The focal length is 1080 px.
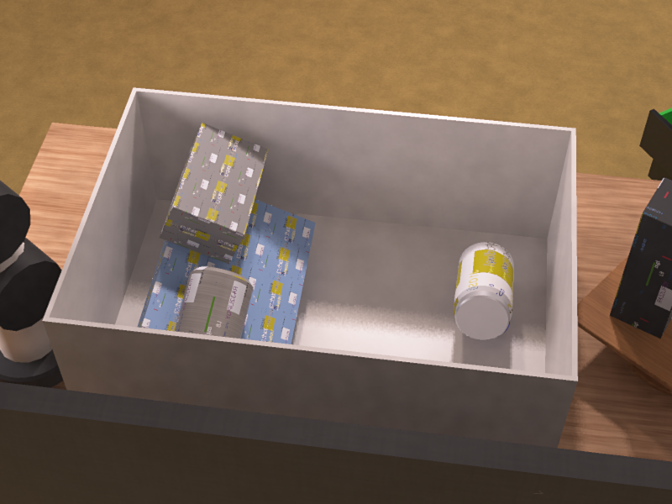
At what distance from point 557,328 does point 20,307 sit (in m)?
0.660

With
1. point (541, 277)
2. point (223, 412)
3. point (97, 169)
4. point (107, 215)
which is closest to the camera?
point (223, 412)

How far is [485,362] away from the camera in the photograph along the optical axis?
144.4 cm

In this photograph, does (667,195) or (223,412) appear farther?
(667,195)

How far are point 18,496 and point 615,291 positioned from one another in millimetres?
882

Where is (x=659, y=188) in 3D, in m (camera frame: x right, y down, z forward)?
(0.385, -0.075, 1.280)

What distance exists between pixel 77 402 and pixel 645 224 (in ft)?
2.554

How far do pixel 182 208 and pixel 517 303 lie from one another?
488mm

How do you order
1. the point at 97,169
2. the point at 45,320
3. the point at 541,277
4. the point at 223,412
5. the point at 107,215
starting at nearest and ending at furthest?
the point at 223,412 → the point at 45,320 → the point at 107,215 → the point at 541,277 → the point at 97,169

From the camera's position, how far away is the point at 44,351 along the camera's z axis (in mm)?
1410

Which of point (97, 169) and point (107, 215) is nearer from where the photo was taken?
point (107, 215)

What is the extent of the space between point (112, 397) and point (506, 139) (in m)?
0.860

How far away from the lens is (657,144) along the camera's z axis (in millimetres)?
2360

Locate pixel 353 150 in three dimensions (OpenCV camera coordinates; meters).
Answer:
(0.024, -0.141, 1.502)

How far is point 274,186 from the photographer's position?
1581 millimetres

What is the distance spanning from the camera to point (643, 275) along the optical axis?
4.338ft

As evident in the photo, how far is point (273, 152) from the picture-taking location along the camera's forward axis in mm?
1526

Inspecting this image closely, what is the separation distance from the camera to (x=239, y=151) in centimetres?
146.5

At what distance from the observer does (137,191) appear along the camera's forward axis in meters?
1.528

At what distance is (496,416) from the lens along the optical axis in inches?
48.90

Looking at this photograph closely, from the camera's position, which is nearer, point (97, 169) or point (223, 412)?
point (223, 412)

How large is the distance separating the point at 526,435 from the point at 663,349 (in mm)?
239

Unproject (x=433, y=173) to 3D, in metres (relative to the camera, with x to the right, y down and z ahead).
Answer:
(0.137, -0.110, 1.514)
